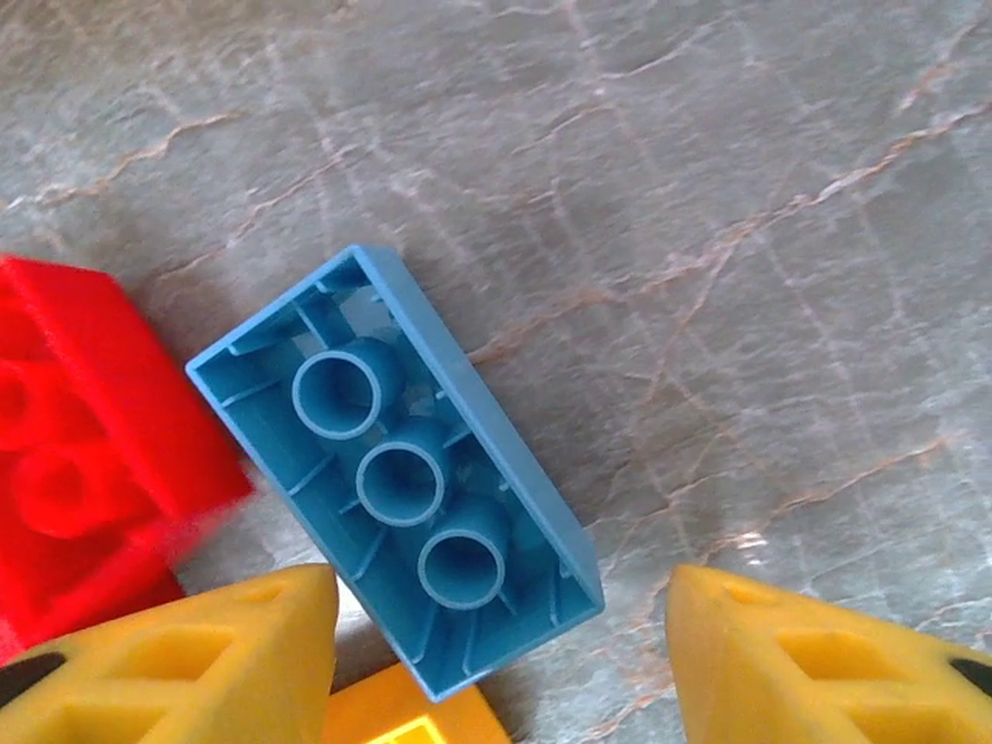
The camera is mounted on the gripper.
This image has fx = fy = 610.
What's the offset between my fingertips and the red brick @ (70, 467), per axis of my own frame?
6.9 centimetres to the left; 1.7 centimetres up; 1.0 centimetres forward
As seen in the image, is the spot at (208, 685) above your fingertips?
no
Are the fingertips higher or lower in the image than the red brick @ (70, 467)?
lower
